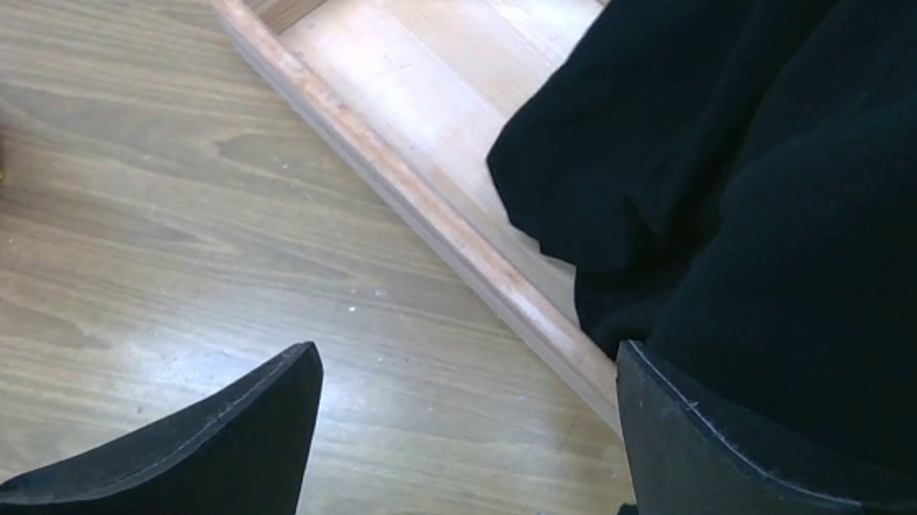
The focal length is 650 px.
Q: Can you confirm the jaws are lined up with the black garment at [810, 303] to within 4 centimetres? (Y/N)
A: N.
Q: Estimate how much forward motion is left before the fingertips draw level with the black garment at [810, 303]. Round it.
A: Still 1 centimetre.
